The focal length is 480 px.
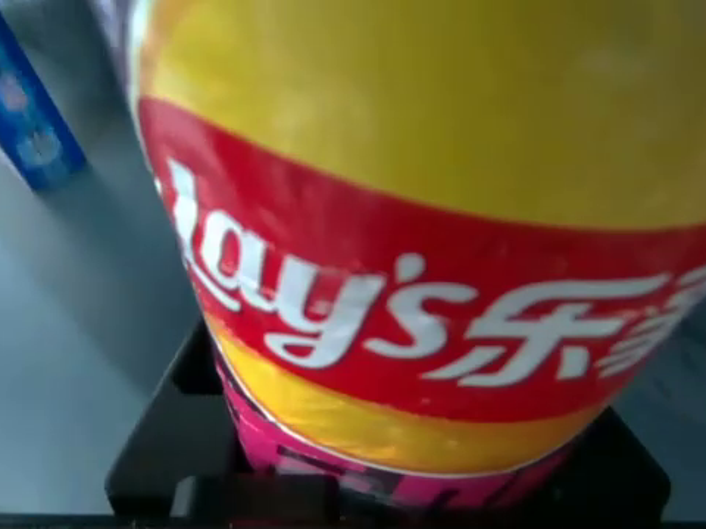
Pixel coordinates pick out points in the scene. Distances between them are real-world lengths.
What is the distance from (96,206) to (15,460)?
18.9 centimetres

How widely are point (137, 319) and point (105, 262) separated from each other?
0.06 metres

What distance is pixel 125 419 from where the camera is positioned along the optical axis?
26.1 centimetres

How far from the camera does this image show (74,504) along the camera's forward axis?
23.6 cm

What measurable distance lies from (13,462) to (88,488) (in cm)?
4.9

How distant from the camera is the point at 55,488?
0.785ft

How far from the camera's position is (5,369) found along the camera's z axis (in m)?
0.28

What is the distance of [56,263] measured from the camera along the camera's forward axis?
1.087ft

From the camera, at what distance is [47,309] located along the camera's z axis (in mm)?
309

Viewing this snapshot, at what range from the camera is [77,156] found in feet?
1.26

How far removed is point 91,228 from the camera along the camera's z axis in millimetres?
349

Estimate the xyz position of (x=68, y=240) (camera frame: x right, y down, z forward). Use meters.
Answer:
(-0.211, -0.018, 0.344)

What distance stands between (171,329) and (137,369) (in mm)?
31

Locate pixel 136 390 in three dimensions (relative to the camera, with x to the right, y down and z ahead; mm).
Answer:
(-126, 73, 272)

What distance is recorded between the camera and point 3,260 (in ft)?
1.10

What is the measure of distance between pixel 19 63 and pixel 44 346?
20.4cm

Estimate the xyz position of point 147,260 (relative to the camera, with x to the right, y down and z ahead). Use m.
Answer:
(-0.145, -0.003, 0.330)

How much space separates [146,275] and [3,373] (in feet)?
0.34
